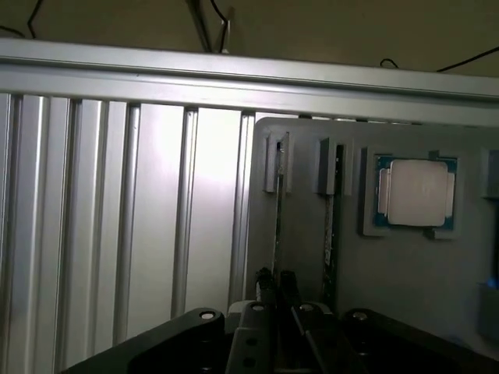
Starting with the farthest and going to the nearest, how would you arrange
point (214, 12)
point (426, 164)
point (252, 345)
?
point (214, 12)
point (426, 164)
point (252, 345)

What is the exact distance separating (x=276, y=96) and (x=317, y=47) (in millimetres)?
964

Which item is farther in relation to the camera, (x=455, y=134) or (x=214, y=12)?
(x=214, y=12)

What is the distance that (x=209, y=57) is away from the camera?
0.208m

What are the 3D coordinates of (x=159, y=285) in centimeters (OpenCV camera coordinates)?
(-6.2, 6.6, 21.1)

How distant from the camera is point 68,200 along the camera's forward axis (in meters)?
0.210

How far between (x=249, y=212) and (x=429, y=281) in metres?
0.130

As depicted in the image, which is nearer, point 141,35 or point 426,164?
point 426,164

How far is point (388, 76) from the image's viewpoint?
21.1 centimetres

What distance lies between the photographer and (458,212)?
0.194 m

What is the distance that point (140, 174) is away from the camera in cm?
21.0

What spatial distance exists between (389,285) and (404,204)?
5.6cm

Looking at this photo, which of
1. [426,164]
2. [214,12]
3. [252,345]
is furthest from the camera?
[214,12]

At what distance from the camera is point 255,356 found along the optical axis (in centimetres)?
7.7

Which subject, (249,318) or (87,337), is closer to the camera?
(249,318)

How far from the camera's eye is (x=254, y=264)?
20.1 centimetres

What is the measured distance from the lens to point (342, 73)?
211 millimetres

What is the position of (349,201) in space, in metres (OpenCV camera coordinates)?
(0.066, 0.007, 0.200)

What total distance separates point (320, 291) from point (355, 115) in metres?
0.122

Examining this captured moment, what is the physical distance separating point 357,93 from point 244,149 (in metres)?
0.091

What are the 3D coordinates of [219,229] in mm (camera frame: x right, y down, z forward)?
(-20, 27, 212)

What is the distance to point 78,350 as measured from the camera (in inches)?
8.26

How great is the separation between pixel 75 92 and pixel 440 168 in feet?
0.799
